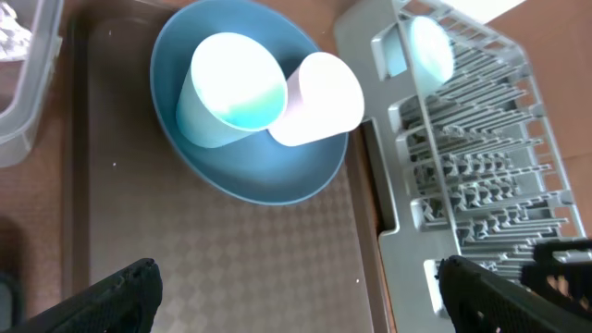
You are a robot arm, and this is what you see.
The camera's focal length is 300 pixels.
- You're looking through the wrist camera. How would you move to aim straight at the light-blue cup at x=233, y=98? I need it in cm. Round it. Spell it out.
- left: six centimetres, up: one centimetre
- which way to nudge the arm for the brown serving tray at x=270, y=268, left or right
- left
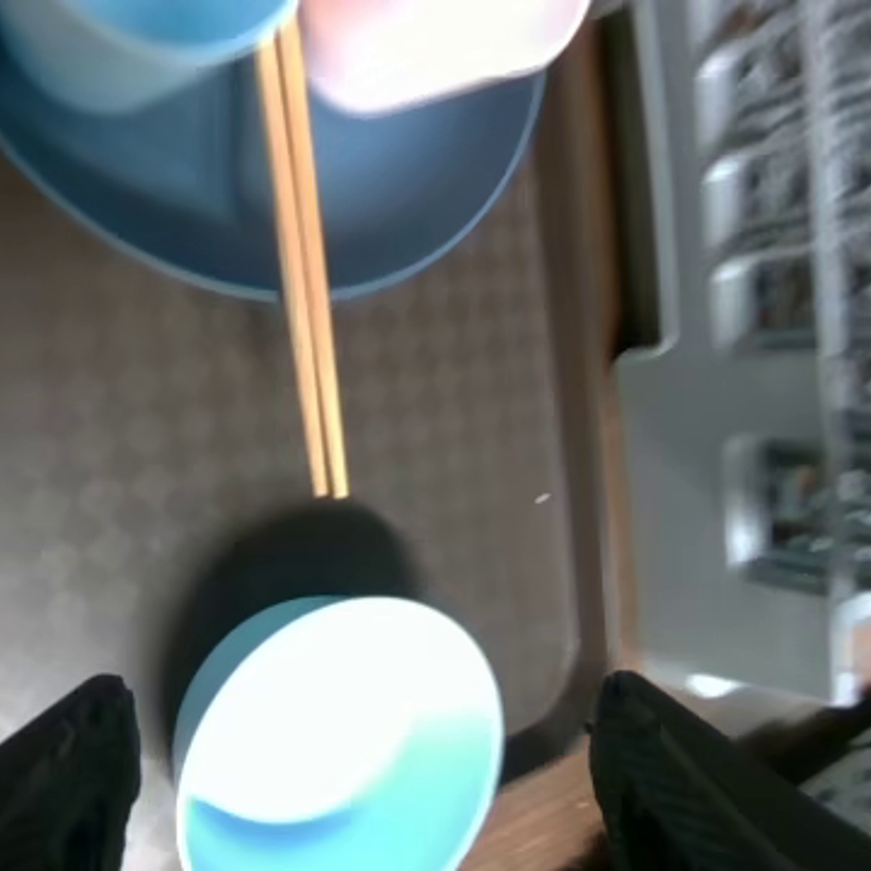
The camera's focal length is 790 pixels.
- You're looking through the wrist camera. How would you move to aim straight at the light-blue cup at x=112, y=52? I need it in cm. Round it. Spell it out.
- left: six centimetres, up: seven centimetres
